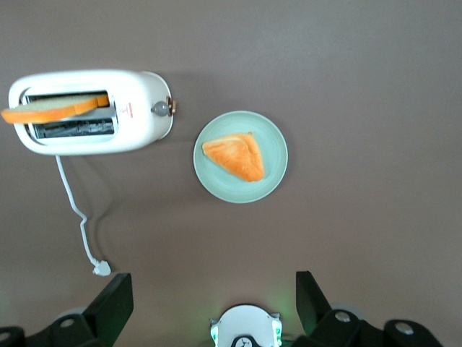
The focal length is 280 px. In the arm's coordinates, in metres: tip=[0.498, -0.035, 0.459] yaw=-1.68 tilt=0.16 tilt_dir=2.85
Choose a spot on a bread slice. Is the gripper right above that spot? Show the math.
Bread slice: at (234, 152)
Where the gripper would land: (235, 141)
Error right in the image ≈ -0.001 m
Error up in the image ≈ -0.020 m
Image right, in the arm's axes = (cos(yaw), sin(yaw)) = (cos(-1.68), sin(-1.68)) = (-0.109, -0.994)
Image up, in the arm's axes = (-sin(yaw), cos(yaw)) = (0.994, -0.109)
Move = error right × image right + error up × image up = -0.001 × (-0.109, -0.994) + (-0.020) × (0.994, -0.109) = (-0.020, 0.003) m
New position = tip + move = (0.498, -0.035) + (-0.020, 0.003) = (0.478, -0.032) m
Length of the move = √((-0.020)² + 0.003²) = 0.02022 m
Lined up (within 0.02 m)? 0.02022 ≥ 0.02, so no
